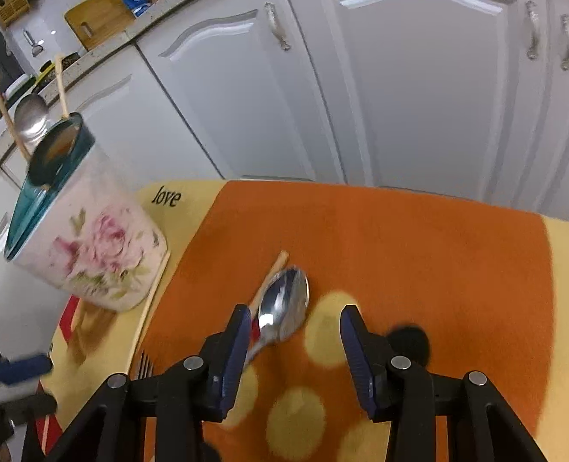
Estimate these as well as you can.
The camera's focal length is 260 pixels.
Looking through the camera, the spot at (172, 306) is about 0.176 m away.
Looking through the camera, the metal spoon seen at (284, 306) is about 0.134 m away.
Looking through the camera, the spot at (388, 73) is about 0.388 m away.
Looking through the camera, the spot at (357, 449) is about 0.088 m away.
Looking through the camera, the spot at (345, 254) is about 0.154 m away.
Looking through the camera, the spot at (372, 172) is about 0.617 m away.
